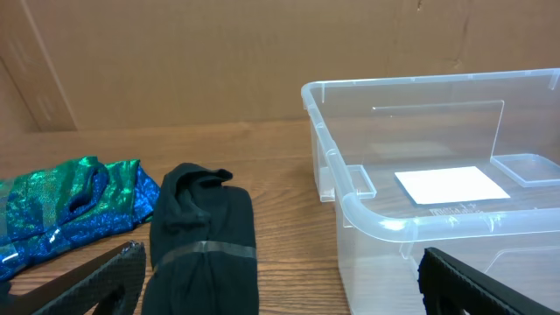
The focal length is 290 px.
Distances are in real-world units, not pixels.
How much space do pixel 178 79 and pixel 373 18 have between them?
398 mm

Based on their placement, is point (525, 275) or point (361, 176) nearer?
point (525, 275)

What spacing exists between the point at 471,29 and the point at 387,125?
332mm

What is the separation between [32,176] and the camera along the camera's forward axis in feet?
1.18

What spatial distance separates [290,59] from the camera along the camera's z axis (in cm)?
56.2

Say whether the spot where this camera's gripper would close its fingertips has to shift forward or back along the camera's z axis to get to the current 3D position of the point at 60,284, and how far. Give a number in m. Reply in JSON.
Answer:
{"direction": "back", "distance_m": 0.031}

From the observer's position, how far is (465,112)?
40.0cm

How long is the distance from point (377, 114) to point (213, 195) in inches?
9.60

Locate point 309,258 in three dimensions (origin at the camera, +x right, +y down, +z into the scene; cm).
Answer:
(2.9, 10.6, 30.0)

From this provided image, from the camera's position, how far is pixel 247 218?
1.078 ft

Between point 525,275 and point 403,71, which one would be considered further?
point 403,71

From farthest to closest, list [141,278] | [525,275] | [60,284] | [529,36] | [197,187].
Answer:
[529,36]
[197,187]
[525,275]
[141,278]
[60,284]

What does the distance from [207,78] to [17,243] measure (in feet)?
1.30

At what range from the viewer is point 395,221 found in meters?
0.16

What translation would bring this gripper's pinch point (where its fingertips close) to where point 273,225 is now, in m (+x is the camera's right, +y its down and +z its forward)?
(-0.009, 0.047, 0.250)

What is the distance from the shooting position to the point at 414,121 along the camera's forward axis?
401mm

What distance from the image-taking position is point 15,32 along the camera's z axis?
1.734ft

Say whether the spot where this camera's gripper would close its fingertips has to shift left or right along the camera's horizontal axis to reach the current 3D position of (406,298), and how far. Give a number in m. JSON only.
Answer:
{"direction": "right", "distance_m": 0.098}

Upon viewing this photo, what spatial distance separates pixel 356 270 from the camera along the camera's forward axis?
8.11 inches

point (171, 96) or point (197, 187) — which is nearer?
point (197, 187)

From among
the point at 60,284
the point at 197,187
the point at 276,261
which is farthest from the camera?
the point at 197,187

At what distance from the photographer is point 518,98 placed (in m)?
0.40

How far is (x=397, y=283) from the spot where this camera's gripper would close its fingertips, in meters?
0.15

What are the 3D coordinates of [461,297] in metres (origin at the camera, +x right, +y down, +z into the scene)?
(0.047, 0.036, 0.074)

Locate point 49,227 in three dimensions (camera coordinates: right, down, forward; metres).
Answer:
(-0.256, 0.076, 0.310)

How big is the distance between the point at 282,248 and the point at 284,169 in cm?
16.1

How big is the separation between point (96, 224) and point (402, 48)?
589 mm
